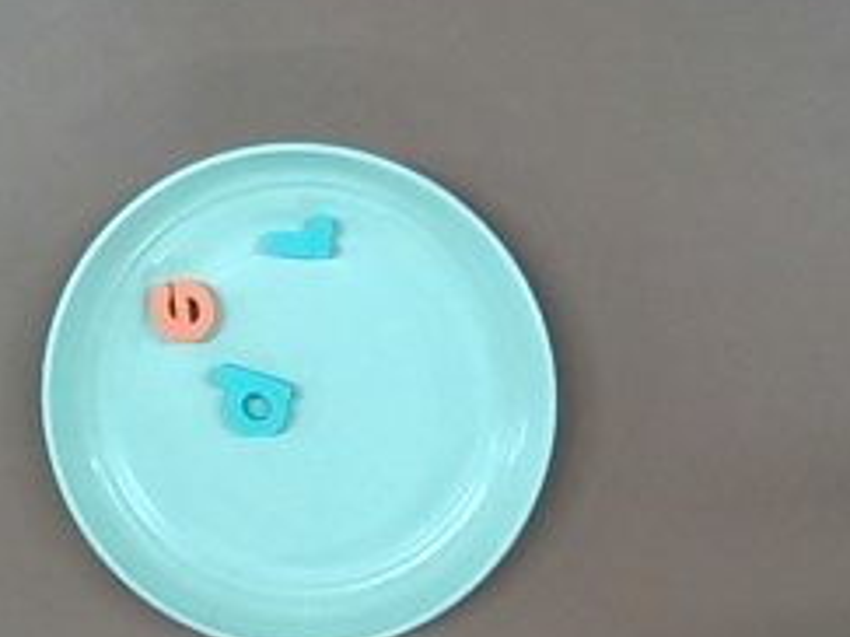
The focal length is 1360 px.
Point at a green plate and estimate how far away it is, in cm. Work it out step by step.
Location: (351, 533)
Endpoints: (40, 399), (557, 399)
Span in the image = 557 - 40 = 517 px
Actual span ≈ 20.0 cm
Depth = focal length * actual span / span in the image = 1360 * 20.0 / 517 = 52.6 cm
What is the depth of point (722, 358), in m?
0.545
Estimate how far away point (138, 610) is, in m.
0.566
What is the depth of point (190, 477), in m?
0.549
